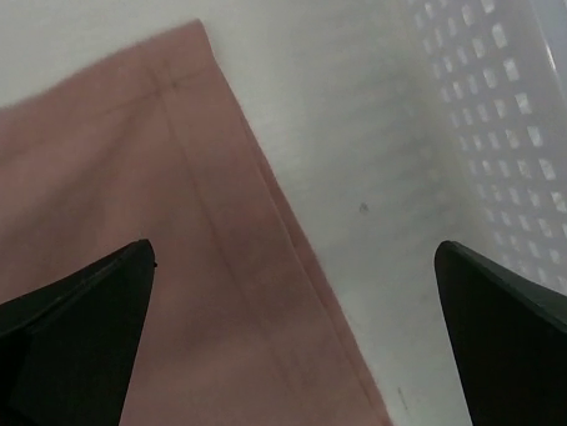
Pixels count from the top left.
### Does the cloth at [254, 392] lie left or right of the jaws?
left

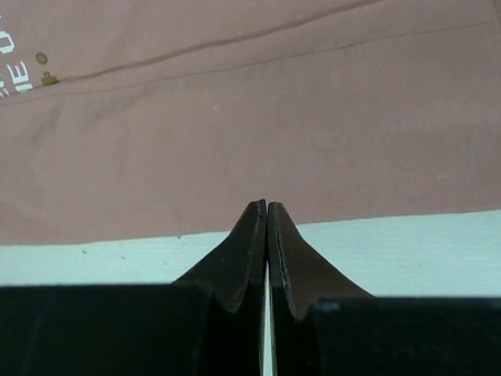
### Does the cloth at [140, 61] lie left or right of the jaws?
left

